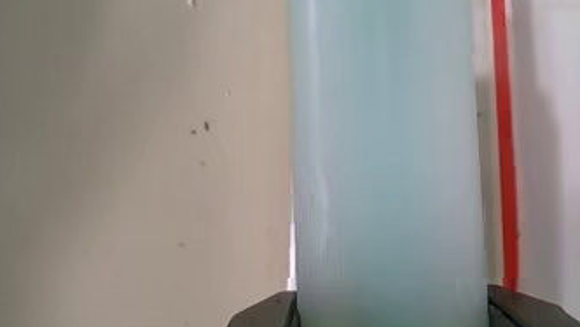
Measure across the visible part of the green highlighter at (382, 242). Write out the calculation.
Actual size ≈ 2.4 cm
Edges: (297, 246), (482, 238)
Size in the image = sqrt((482 - 297)^2 + (246 - 238)^2) = 185 px
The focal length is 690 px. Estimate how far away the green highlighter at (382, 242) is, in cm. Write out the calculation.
Depth = focal length * actual size / size in the image = 690 * 2.4 / 185 = 9.0 cm
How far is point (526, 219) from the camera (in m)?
0.136
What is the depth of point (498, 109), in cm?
13.6
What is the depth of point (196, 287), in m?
0.134
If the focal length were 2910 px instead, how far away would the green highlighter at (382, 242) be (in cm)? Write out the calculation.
Depth = focal length * actual size / size in the image = 2910 * 2.4 / 185 = 37.8 cm
